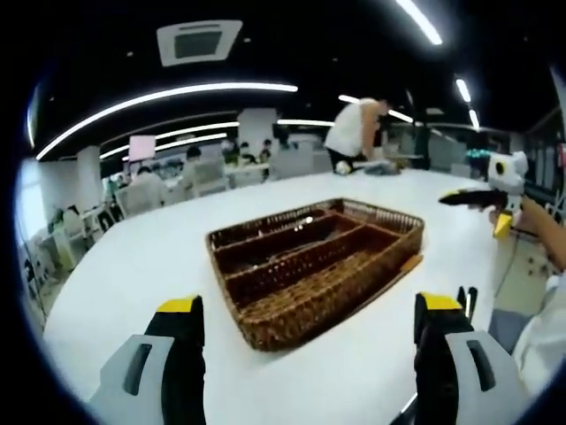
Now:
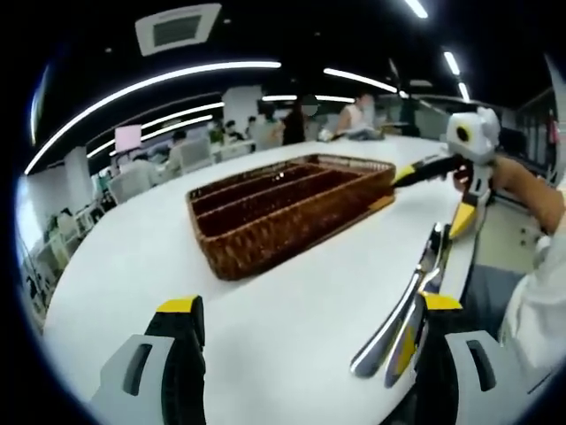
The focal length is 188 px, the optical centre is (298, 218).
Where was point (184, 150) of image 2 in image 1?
[198, 169]
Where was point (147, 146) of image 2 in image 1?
[160, 157]
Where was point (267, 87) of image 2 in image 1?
[282, 110]
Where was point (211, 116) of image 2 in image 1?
[226, 134]
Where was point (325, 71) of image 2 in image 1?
[340, 97]
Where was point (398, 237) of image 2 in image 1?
hidden
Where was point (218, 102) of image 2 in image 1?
[234, 121]
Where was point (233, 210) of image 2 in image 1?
[264, 272]
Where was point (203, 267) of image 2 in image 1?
[233, 332]
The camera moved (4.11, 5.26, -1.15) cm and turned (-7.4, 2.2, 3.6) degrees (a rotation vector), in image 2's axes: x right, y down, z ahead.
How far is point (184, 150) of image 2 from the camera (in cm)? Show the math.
Match in image 1: (198, 169)
Lens distortion: too large to triangulate
Depth by eye ≈ 182.3 cm
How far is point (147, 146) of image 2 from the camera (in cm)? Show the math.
Match in image 1: (160, 157)
Lens distortion: too large to triangulate
Depth by eye ≈ 268.5 cm
